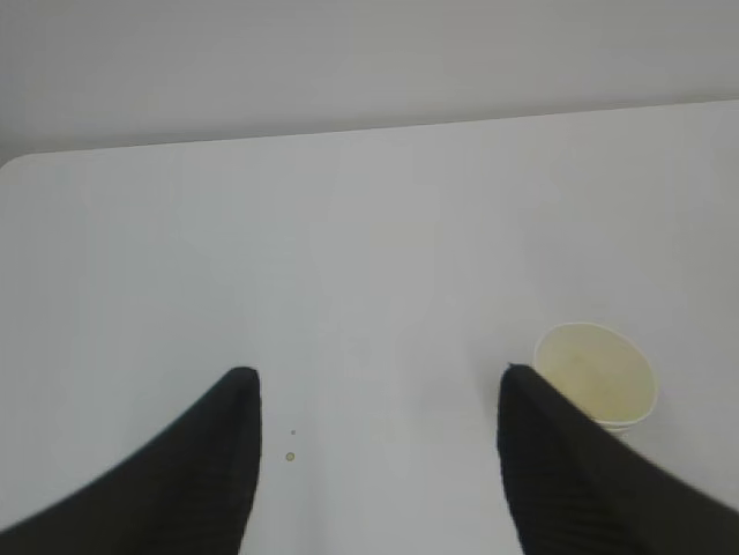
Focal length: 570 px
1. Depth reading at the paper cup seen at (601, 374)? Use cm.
37.9 centimeters
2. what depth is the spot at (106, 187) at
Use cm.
58.4 centimeters
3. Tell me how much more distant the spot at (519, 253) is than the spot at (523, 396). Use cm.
42.0 centimeters
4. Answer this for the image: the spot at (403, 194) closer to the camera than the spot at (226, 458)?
No
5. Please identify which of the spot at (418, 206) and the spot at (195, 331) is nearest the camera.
The spot at (195, 331)
